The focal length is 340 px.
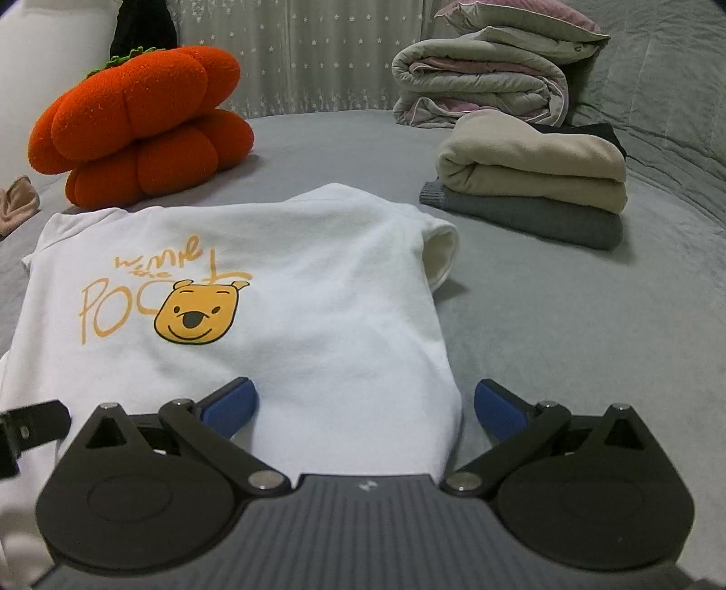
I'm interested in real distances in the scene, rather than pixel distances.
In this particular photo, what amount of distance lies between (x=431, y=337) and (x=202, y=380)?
0.292 ft

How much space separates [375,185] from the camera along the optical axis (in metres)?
0.363

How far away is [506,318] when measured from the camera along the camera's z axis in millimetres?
177

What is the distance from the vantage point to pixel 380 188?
1.153 feet

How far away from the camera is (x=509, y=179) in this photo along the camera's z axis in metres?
0.257

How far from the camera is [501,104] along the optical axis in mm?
709

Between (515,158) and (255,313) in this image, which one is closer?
(255,313)

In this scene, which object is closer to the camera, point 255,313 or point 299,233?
point 255,313

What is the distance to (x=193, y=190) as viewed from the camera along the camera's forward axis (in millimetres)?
376

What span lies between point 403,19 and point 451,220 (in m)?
1.989

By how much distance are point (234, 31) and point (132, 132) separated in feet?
6.400

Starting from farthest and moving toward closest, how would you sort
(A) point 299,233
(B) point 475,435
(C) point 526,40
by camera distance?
(C) point 526,40 → (A) point 299,233 → (B) point 475,435

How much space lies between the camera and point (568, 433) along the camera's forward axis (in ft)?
0.229

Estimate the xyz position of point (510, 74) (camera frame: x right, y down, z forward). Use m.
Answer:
(0.357, -0.574, 0.653)

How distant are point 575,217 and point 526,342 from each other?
0.160 m

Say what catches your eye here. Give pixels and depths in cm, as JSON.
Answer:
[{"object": "wide bed", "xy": [567, 327], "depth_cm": 16.9}, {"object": "star-dotted curtain", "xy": [308, 59], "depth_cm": 158.1}, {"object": "rolled quilt", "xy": [481, 82], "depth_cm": 67.0}]

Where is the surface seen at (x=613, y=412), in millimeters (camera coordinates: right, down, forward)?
(64, 28, 68)

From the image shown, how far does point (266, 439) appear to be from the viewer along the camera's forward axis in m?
0.104
